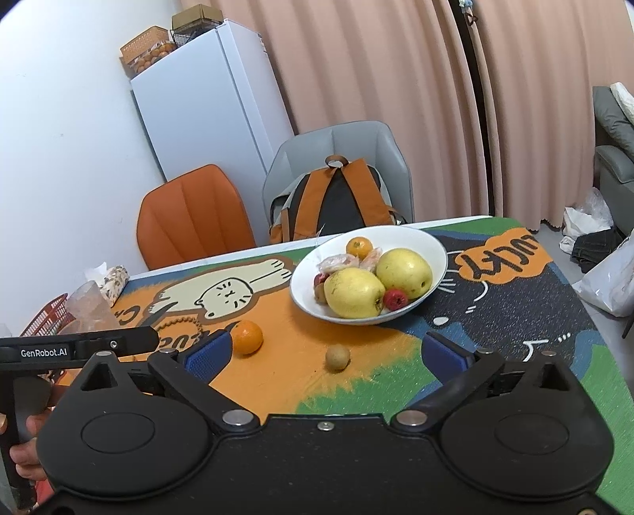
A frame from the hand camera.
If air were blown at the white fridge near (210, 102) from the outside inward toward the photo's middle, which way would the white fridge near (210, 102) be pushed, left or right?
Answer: right
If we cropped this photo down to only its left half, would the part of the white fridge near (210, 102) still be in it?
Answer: yes
